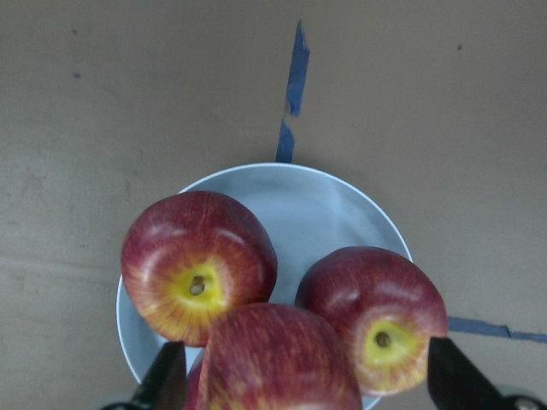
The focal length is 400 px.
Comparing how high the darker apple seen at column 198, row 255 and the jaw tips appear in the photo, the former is higher.
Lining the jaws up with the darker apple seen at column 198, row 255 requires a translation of 1.8 in to the left and 1.3 in up.
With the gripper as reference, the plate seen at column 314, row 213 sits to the right.
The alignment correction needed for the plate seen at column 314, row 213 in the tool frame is 0.4 in to the right and 1.7 in up.
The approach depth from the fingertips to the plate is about 3.5 in.
